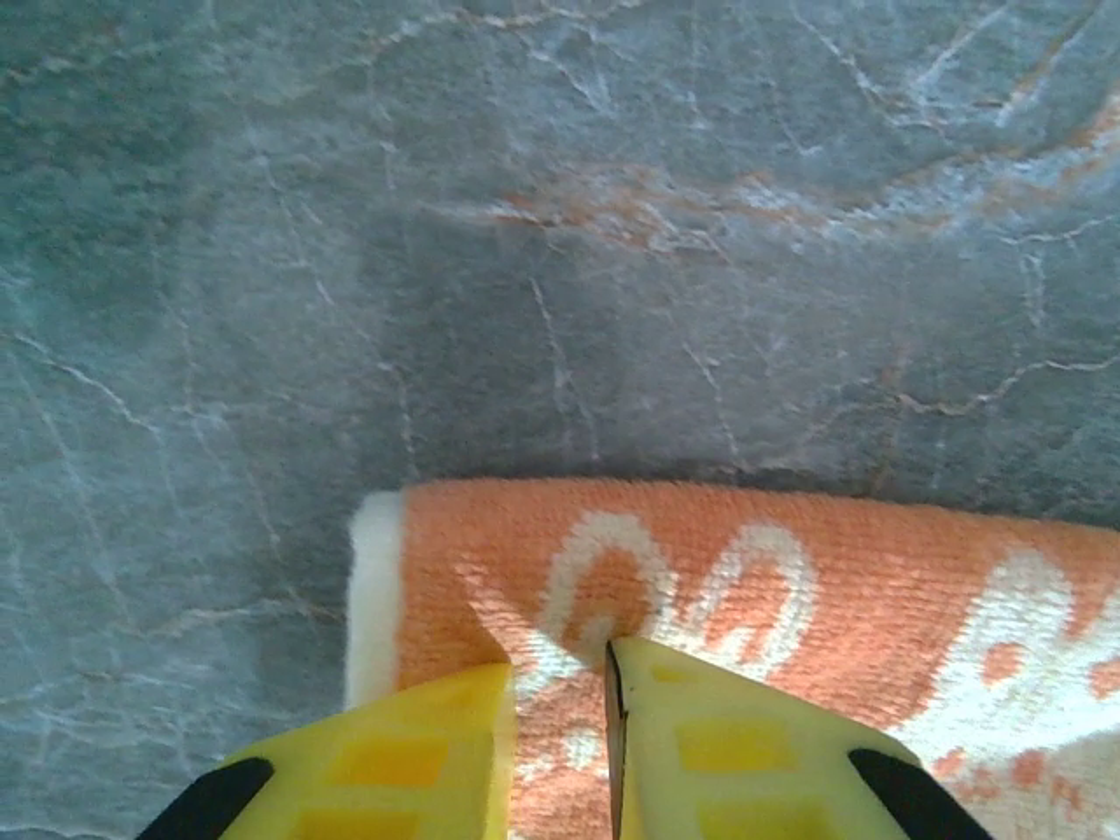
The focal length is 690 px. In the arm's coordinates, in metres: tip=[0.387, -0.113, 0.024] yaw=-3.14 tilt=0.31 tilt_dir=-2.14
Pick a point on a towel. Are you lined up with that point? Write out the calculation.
Towel: at (788, 560)
Going straight down, the gripper lands at: (559, 673)
Offset right in the picture ≈ 0.032 m
Offset up in the picture ≈ 0.014 m
Picture right, in the arm's axes = (cos(yaw), sin(yaw)) = (cos(-3.14), sin(-3.14)) = (-1.000, -0.002)
Picture up, in the arm's axes = (-sin(yaw), cos(yaw)) = (0.002, -1.000)
Move = offset right × picture right + offset up × picture up = 0.032 × (-1.000, -0.002) + 0.014 × (0.002, -1.000) = (-0.032, -0.014) m
New position = tip + move = (0.387, -0.113) + (-0.032, -0.014) = (0.355, -0.127) m
Length of the move = √((-0.032)² + (-0.014)²) = 0.035 m
Lined up (within 0.02 m)? 0.035 ≥ 0.02, so no
